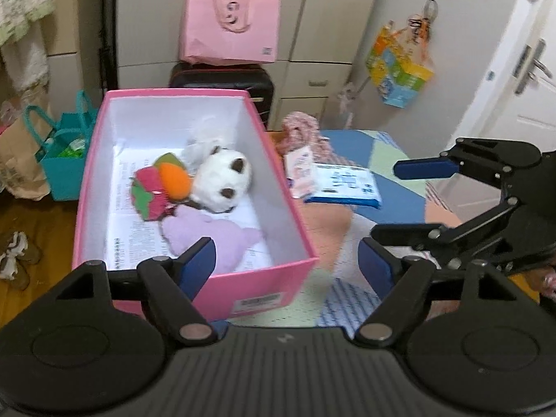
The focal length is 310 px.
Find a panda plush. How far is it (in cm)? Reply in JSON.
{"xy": [221, 181], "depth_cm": 36.6}
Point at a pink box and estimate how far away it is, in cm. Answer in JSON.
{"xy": [139, 126], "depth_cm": 41.8}
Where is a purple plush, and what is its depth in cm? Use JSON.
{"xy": [182, 230], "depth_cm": 33.2}
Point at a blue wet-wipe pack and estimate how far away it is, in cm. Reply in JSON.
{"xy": [349, 185], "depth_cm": 47.4}
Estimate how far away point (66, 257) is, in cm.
88.9
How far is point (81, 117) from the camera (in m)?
0.823
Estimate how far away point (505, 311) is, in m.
0.056
